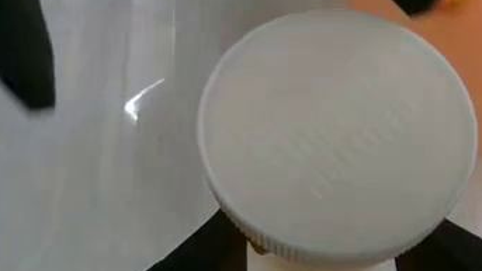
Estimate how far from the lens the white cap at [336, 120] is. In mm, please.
64
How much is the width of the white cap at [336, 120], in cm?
4
